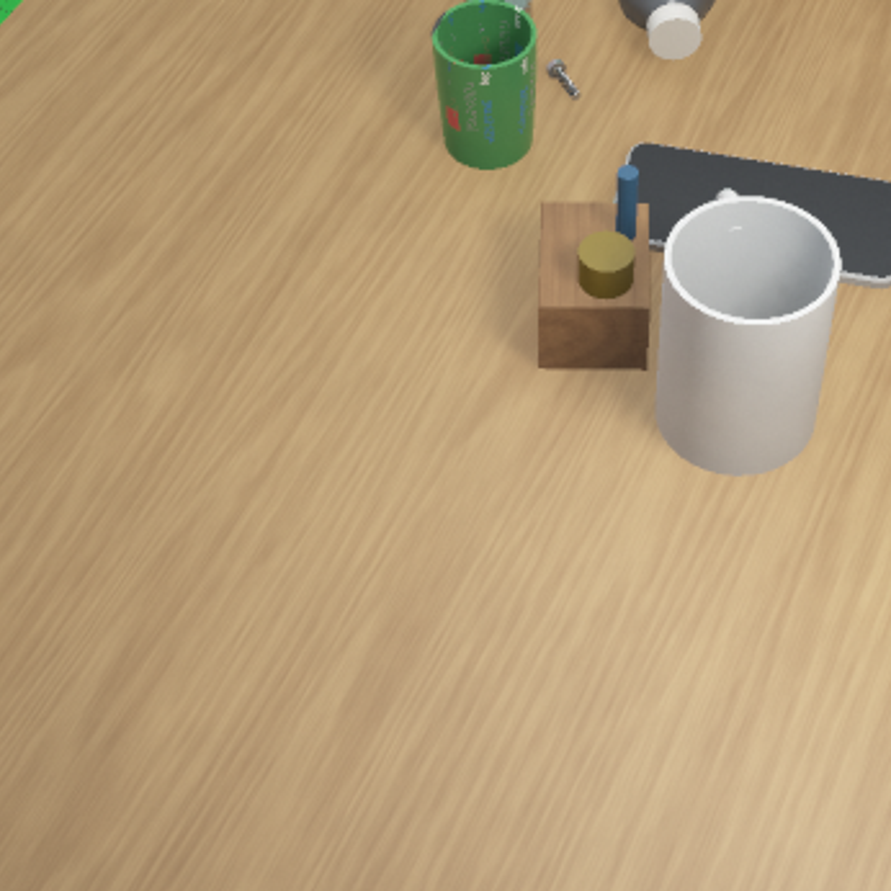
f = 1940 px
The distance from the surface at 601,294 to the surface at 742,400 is 3.9 in.
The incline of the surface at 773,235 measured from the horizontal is 90°.
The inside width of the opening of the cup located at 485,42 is 2.0 in.
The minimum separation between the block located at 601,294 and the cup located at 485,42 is 2.9 in.
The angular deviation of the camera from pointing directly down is 38°.
